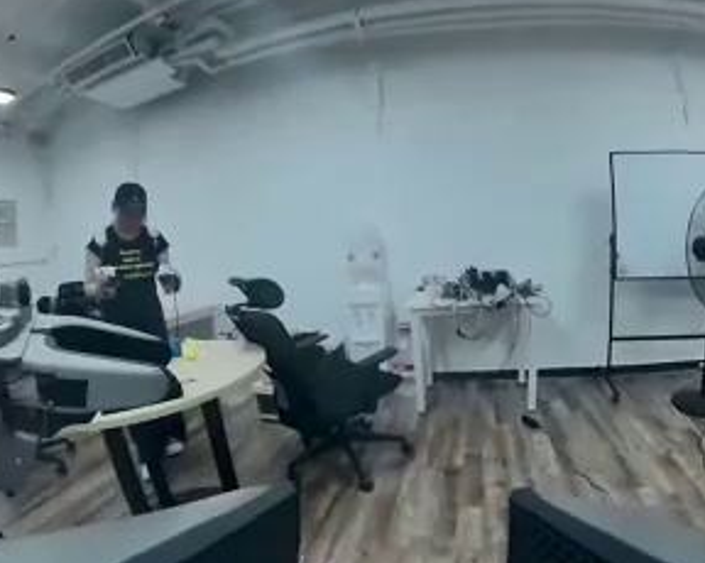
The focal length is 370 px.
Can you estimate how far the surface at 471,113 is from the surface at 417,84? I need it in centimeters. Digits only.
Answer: 48
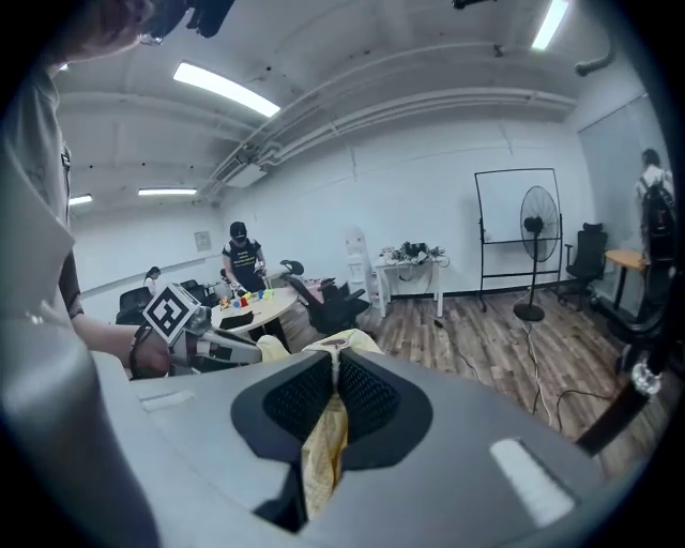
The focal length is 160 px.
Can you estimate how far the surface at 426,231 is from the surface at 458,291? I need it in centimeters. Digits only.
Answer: 103
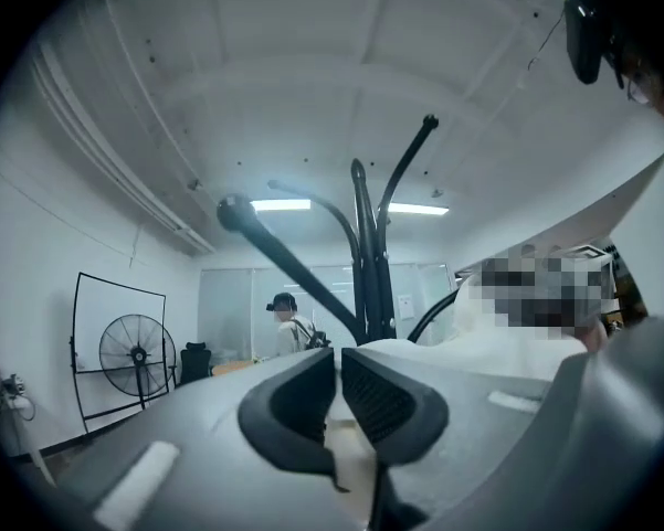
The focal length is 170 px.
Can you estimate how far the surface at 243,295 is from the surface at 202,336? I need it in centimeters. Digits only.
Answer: 107
